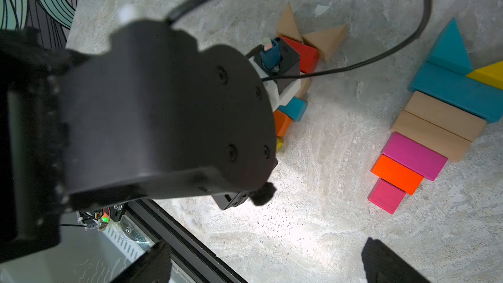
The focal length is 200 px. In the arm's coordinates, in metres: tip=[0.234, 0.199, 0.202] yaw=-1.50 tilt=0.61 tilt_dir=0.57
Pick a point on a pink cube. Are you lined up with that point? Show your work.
Pink cube: pixel (386, 194)
Going straight down, the gripper lands at: (308, 201)
Offset right in the picture ≈ 0.095 m
Offset up in the picture ≈ 0.014 m
Picture right, in the arm's axes = (cos(yaw), sin(yaw)) = (cos(-1.50), sin(-1.50)) = (0.071, -0.997)
Picture up, in the arm's axes = (-sin(yaw), cos(yaw)) = (0.997, 0.071)
Move = offset right × picture right + offset up × picture up = 0.095 × (0.071, -0.997) + 0.014 × (0.997, 0.071) = (0.021, -0.094) m
Goal = tip + move = (0.234, 0.199) + (0.021, -0.094) = (0.255, 0.105) m
Length of the move = √(0.021² + (-0.094)²) = 0.096 m
Lined up (within 0.02 m)? 0.096 ≥ 0.02, so no
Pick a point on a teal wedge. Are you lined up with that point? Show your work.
Teal wedge: pixel (450, 47)
Going straight down, the gripper lands at: (308, 201)
Offset right in the picture ≈ 0.155 m
Offset up in the picture ≈ 0.168 m
Picture right, in the arm's axes = (cos(yaw), sin(yaw)) = (cos(-1.50), sin(-1.50)) = (0.071, -0.997)
Picture up, in the arm's axes = (-sin(yaw), cos(yaw)) = (0.997, 0.071)
Move = offset right × picture right + offset up × picture up = 0.155 × (0.071, -0.997) + 0.168 × (0.997, 0.071) = (0.179, -0.143) m
Goal = tip + move = (0.234, 0.199) + (0.179, -0.143) = (0.413, 0.056) m
Length of the move = √(0.179² + (-0.143)²) = 0.229 m
Lined up (within 0.02 m)? 0.229 ≥ 0.02, so no
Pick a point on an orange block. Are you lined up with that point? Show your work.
Orange block: pixel (397, 173)
Going straight down, the gripper lands at: (308, 201)
Offset right in the picture ≈ 0.107 m
Offset up in the picture ≈ 0.040 m
Picture right, in the arm's axes = (cos(yaw), sin(yaw)) = (cos(-1.50), sin(-1.50)) = (0.071, -0.997)
Picture up, in the arm's axes = (-sin(yaw), cos(yaw)) = (0.997, 0.071)
Move = offset right × picture right + offset up × picture up = 0.107 × (0.071, -0.997) + 0.040 × (0.997, 0.071) = (0.047, -0.104) m
Goal = tip + move = (0.234, 0.199) + (0.047, -0.104) = (0.281, 0.095) m
Length of the move = √(0.047² + (-0.104)²) = 0.114 m
Lined up (within 0.02 m)? 0.114 ≥ 0.02, so no
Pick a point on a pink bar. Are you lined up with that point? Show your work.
Pink bar: pixel (414, 155)
Going straight down, the gripper lands at: (308, 201)
Offset right in the picture ≈ 0.125 m
Offset up in the picture ≈ 0.059 m
Picture right, in the arm's axes = (cos(yaw), sin(yaw)) = (cos(-1.50), sin(-1.50)) = (0.071, -0.997)
Picture up, in the arm's axes = (-sin(yaw), cos(yaw)) = (0.997, 0.071)
Move = offset right × picture right + offset up × picture up = 0.125 × (0.071, -0.997) + 0.059 × (0.997, 0.071) = (0.068, -0.120) m
Goal = tip + move = (0.234, 0.199) + (0.068, -0.120) = (0.302, 0.079) m
Length of the move = √(0.068² + (-0.120)²) = 0.138 m
Lined up (within 0.02 m)? 0.138 ≥ 0.02, so no
